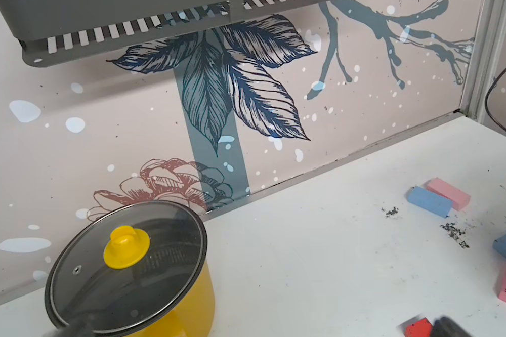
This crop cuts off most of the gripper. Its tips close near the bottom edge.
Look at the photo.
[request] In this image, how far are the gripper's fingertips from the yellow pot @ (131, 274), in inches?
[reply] 11.8
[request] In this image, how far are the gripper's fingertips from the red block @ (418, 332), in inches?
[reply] 15.3
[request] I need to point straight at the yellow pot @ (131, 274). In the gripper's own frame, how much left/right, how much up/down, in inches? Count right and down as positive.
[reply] -5.2, 7.4
